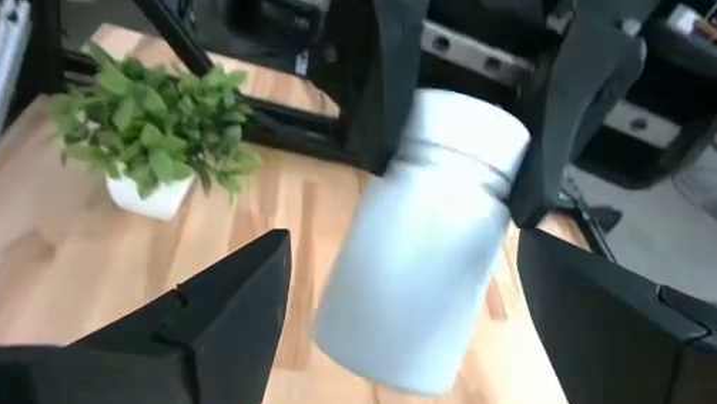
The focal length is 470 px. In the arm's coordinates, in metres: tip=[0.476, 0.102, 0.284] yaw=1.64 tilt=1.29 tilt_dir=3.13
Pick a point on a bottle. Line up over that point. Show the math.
Bottle: pixel (405, 290)
Going straight down, the gripper lands at: (415, 252)
Gap right in the picture ≈ 0.001 m
Gap up in the picture ≈ -0.005 m
Picture right, in the arm's axes = (cos(yaw), sin(yaw)) = (cos(1.64), sin(1.64)) = (-0.069, 0.998)
Picture up, in the arm's axes = (-sin(yaw), cos(yaw)) = (-0.998, -0.069)
Move = gap right * picture right + gap up * picture up = 0.001 * (-0.069, 0.998) + (-0.005) * (-0.998, -0.069) = (0.005, 0.001) m
New position = tip + move = (0.476, 0.102) + (0.005, 0.001) = (0.481, 0.103) m
Length of the move = sqrt(0.005^2 + 0.001^2) = 0.005 m
Lined up before the move (within 0.02 m)? 0.005 < 0.02, so yes
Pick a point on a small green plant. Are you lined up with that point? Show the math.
Small green plant: pixel (148, 124)
Going straight down, the gripper lands at: (415, 252)
Gap right in the picture ≈ -0.133 m
Gap up in the picture ≈ 0.201 m
Picture right, in the arm's axes = (cos(yaw), sin(yaw)) = (cos(1.64), sin(1.64)) = (-0.069, 0.998)
Picture up, in the arm's axes = (-sin(yaw), cos(yaw)) = (-0.998, -0.069)
Move = gap right * picture right + gap up * picture up = -0.133 * (-0.069, 0.998) + 0.201 * (-0.998, -0.069) = (-0.191, -0.147) m
New position = tip + move = (0.476, 0.102) + (-0.191, -0.147) = (0.285, -0.045) m
Length of the move = sqrt((-0.191)^2 + (-0.147)^2) = 0.241 m
Lined up (within 0.02 m)? 0.241 >= 0.02, so no
